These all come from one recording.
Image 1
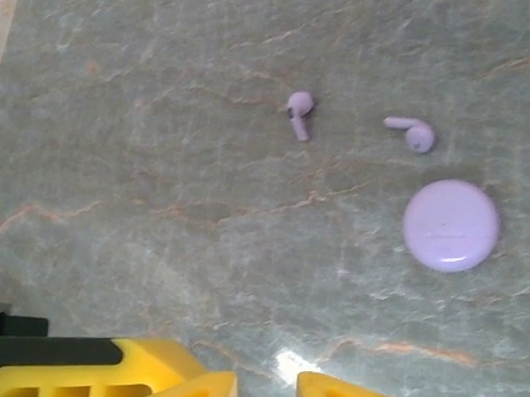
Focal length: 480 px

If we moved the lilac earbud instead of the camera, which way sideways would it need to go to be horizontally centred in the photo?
left
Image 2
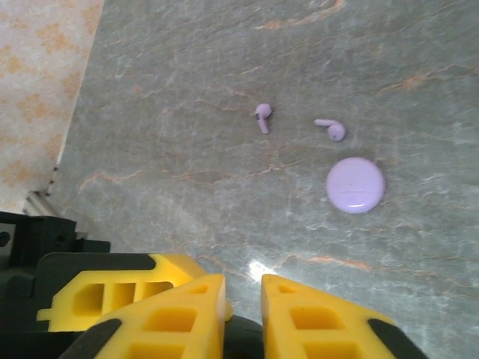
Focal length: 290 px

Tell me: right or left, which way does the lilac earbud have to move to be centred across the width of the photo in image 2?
left
